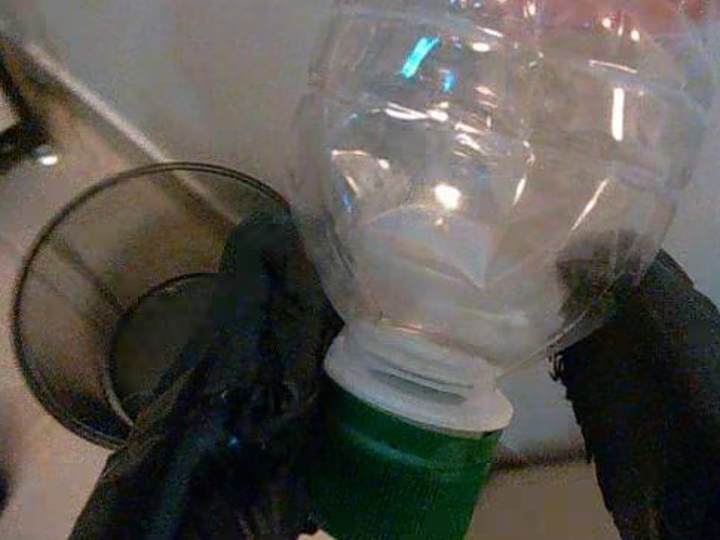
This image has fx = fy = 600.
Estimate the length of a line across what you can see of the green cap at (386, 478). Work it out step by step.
Actual size ≈ 2.1 cm
Opposite edges: (320, 459), (474, 504)
Apparent size = √((474 − 320)² + (504 − 459)²) = 160 px
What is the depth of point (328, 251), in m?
0.075
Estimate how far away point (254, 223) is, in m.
0.082
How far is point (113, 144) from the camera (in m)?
0.816
